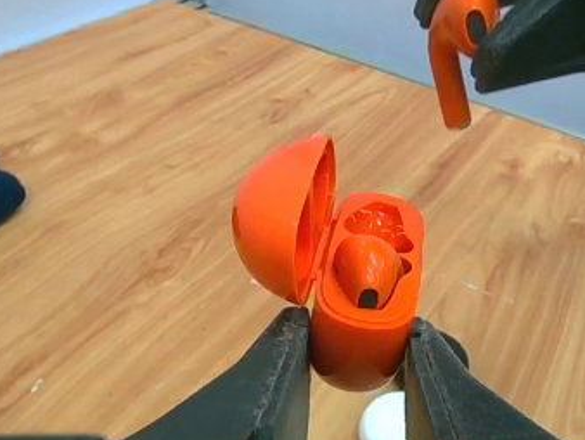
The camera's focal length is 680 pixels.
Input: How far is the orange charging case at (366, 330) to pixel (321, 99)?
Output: That's roughly 23.5 inches.
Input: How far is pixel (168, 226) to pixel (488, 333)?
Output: That's roughly 9.6 inches.
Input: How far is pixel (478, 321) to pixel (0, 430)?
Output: That's roughly 11.6 inches.
